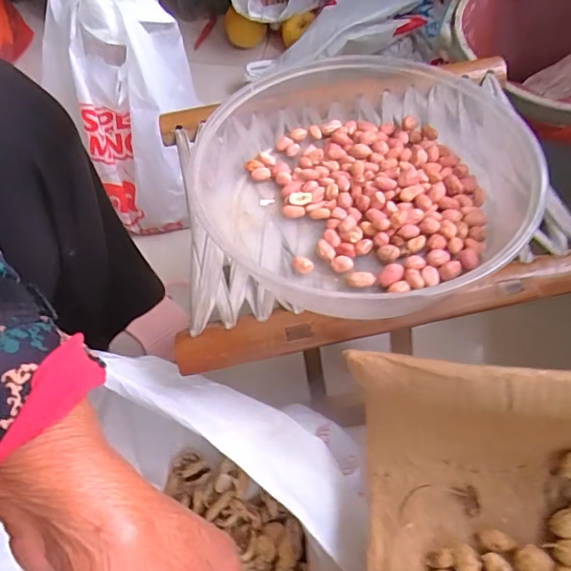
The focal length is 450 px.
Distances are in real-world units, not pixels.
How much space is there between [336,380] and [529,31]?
1.742 ft

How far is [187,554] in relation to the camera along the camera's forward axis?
0.184 m

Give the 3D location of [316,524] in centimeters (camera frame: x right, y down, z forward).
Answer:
(2.2, 16.6, 31.5)

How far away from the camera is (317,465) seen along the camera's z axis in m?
0.331

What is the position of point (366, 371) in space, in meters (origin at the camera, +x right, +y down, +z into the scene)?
(0.047, 0.050, 0.266)

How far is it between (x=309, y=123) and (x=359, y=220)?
127 millimetres

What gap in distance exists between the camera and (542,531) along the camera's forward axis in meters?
0.280

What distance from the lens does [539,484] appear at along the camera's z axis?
28.2 centimetres

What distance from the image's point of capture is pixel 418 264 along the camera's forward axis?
317 mm

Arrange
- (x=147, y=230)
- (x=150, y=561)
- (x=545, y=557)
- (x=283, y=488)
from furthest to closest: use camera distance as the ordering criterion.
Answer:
1. (x=147, y=230)
2. (x=283, y=488)
3. (x=545, y=557)
4. (x=150, y=561)

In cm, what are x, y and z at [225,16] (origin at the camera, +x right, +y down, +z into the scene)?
(-12.5, -55.7, 94.0)

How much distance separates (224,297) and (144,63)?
44.6cm

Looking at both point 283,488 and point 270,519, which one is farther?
point 270,519

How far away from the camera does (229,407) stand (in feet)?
1.104

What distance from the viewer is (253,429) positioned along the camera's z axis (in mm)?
328

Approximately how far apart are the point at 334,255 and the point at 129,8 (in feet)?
1.522

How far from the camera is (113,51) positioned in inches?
26.22

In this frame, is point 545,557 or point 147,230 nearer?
point 545,557

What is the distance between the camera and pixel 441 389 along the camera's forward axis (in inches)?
10.01

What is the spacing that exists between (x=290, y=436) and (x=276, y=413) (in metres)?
0.019

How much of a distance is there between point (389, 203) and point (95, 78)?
1.458 ft

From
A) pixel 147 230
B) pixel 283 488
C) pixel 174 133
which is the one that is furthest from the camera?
pixel 147 230
